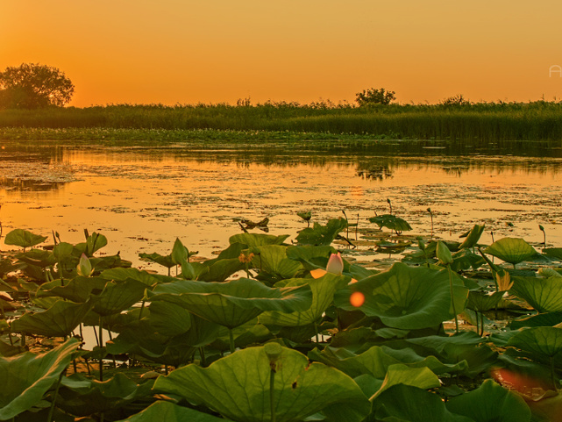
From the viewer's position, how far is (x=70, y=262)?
294 centimetres

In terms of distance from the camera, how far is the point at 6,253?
3868 millimetres

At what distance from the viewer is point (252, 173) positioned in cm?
961

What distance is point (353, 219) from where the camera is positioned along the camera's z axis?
5.67 m

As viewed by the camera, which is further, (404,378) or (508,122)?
(508,122)

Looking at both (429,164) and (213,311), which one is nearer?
(213,311)

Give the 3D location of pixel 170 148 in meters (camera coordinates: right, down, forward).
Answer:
(-2.31, -1.29, 15.57)

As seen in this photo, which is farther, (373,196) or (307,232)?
(373,196)

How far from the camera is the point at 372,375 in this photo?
1387 millimetres

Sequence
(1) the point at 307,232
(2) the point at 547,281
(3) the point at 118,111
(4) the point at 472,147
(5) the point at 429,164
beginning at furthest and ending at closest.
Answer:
1. (3) the point at 118,111
2. (4) the point at 472,147
3. (5) the point at 429,164
4. (1) the point at 307,232
5. (2) the point at 547,281

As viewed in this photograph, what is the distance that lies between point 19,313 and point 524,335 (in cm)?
199

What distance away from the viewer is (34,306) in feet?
9.94

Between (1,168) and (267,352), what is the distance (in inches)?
384

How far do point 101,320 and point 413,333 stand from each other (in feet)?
2.93

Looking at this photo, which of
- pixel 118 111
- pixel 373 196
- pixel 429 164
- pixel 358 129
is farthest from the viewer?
pixel 118 111

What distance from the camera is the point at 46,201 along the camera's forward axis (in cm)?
635

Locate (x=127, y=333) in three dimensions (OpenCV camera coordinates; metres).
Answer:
(-0.39, 0.32, 1.90)

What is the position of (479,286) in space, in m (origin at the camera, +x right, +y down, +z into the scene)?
(0.69, 0.27, 2.72)

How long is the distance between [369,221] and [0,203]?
3.05 metres

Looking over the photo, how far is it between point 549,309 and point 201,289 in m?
1.28

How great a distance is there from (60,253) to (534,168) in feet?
29.9

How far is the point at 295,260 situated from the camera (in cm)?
238

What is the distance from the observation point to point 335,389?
106 centimetres
